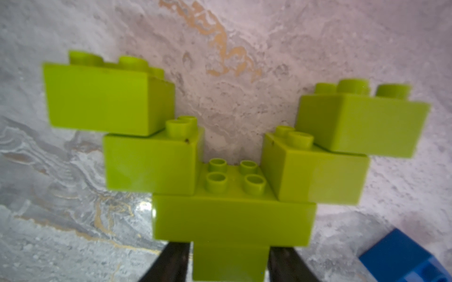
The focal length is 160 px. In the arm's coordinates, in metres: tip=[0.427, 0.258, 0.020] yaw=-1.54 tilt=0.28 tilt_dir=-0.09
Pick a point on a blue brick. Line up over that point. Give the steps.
Blue brick: pixel (410, 259)
Going straight down, the gripper lands at: (227, 228)
Gap right in the image ≈ 0.106 m
Gap up in the image ≈ -0.013 m
Image right, in the arm's axes = (cos(yaw), sin(yaw)) = (cos(-1.54), sin(-1.54)) = (0.031, -1.000)
Image up, in the arm's axes = (-sin(yaw), cos(yaw)) = (1.000, 0.031)
Move = gap right * image right + gap up * image up = 0.106 * (0.031, -1.000) + (-0.013) * (1.000, 0.031) = (-0.010, -0.106) m
Goal = tip + move = (0.427, 0.258) + (-0.010, -0.106) = (0.417, 0.152) m
Distance to move = sqrt((-0.010)^2 + (-0.106)^2) = 0.106 m
Lined up to begin with (within 0.02 m)? 0.106 >= 0.02, so no
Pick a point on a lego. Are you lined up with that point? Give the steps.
Lego: pixel (232, 215)
Going straight down, the gripper lands at: (227, 228)
Gap right in the image ≈ 0.001 m
Gap up in the image ≈ 0.029 m
Image right, in the arm's axes = (cos(yaw), sin(yaw)) = (cos(-1.54), sin(-1.54)) = (0.031, -1.000)
Image up, in the arm's axes = (-sin(yaw), cos(yaw)) = (1.000, 0.031)
Move = gap right * image right + gap up * image up = 0.001 * (0.031, -1.000) + 0.029 * (1.000, 0.031) = (0.029, 0.000) m
Goal = tip + move = (0.427, 0.258) + (0.029, 0.000) = (0.456, 0.258) m
Distance to move = sqrt(0.029^2 + 0.000^2) = 0.029 m
Lined up (within 0.02 m)? 0.029 >= 0.02, so no
